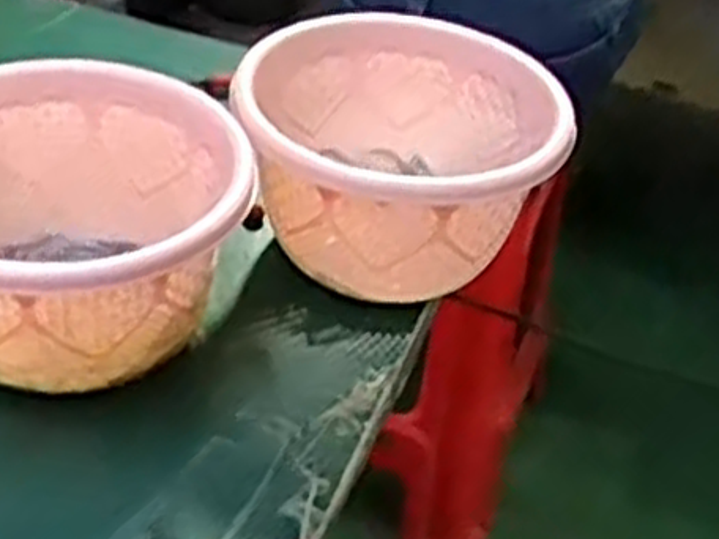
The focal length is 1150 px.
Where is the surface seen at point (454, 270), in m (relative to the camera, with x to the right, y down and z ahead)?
(0.042, 0.000, 0.505)

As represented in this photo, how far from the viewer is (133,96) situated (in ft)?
1.620

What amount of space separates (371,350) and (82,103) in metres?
0.166

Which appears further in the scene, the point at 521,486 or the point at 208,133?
the point at 521,486

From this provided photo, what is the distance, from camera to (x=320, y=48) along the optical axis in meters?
0.544

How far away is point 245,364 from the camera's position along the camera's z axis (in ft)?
1.606

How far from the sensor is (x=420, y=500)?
121.8 cm

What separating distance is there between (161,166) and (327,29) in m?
0.103

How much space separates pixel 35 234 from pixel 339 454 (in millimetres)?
180

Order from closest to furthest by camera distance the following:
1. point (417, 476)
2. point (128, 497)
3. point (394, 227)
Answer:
1. point (128, 497)
2. point (394, 227)
3. point (417, 476)

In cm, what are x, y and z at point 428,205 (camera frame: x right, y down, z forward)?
(2.8, -2.6, 46.6)

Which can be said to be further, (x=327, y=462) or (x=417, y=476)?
(x=417, y=476)

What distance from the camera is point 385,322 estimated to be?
1.692ft

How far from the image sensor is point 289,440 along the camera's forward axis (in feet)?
1.499

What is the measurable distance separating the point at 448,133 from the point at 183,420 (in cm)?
20.2

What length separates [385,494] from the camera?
4.036 feet

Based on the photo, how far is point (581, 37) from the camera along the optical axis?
1.065 m

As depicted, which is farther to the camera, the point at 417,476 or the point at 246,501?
the point at 417,476

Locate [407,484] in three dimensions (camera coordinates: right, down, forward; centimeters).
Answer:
(5.1, 22.8, 121.1)

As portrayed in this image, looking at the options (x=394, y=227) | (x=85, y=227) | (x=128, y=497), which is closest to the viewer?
(x=128, y=497)

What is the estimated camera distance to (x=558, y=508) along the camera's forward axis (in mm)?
1287

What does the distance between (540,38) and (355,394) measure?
69.7 centimetres

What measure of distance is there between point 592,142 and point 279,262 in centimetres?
125.5
